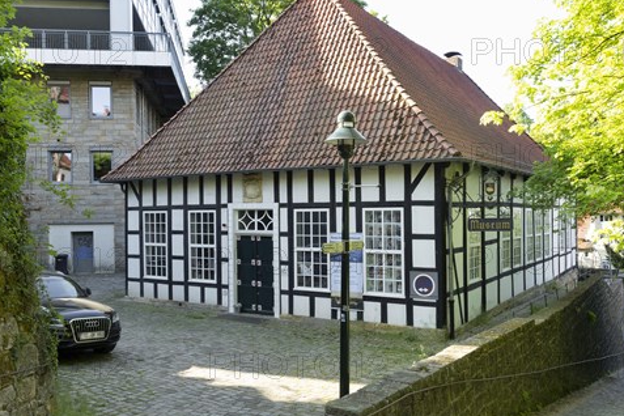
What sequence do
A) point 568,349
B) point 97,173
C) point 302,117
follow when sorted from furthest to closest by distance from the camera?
point 97,173 > point 302,117 > point 568,349

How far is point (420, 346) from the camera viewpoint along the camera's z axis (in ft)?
38.5

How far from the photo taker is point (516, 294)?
17284 millimetres

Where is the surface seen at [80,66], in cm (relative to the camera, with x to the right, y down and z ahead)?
(-946, -582, 2579)

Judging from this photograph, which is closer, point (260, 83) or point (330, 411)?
point (330, 411)

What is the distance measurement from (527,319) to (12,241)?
769 centimetres

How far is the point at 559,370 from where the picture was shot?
11905 millimetres

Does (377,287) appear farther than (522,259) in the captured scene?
No

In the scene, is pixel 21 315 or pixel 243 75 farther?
pixel 243 75

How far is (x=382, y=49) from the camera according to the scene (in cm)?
1592

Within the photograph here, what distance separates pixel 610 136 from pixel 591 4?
2.12 meters

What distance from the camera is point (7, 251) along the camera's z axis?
261 inches

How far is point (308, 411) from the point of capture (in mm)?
7868

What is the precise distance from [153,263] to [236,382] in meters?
9.04

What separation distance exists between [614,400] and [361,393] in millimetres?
8709

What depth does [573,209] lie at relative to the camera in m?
12.0

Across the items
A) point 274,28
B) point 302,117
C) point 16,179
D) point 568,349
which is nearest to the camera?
point 16,179

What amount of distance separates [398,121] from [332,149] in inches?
62.4

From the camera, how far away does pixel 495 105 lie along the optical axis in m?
25.2

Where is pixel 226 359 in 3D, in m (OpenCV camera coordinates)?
(-1.47, 2.63, 10.99)

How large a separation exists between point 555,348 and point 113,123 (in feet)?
67.5

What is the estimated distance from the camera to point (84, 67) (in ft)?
85.1

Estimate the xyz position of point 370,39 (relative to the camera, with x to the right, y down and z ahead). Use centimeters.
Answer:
(151, -430, 1581)
